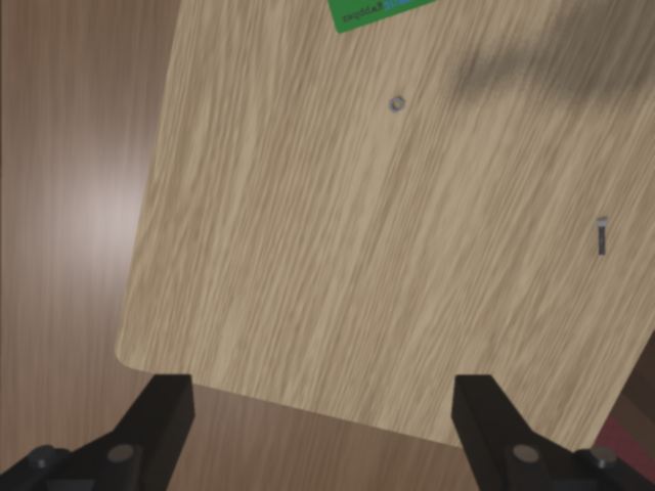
Question: At what distance from the camera does the nut at x=400, y=103 appear?
Answer: about 36.0 cm

Question: What distance separates the bolt at x=601, y=234 from the camera?
Answer: about 39.3 cm

Question: Camera-to-point x=561, y=79 range?
Answer: about 36.3 cm

Question: I'm trying to tell which is farther from the camera, point x=596, y=385 or point x=375, y=169.
Answer: point x=596, y=385

Question: Measure the nut at x=400, y=103 to point x=375, y=169, straight line.
Answer: about 5.2 cm

Question: Q: distance between point x=279, y=210 and the bolt at x=601, y=234?
Answer: about 26.0 cm

Question: Which has the larger distance to the camera, point x=621, y=100 or point x=294, y=397?
Answer: point x=294, y=397

Question: How far does point x=520, y=65 lie from the point of view of this shot?
Answer: about 35.9 cm

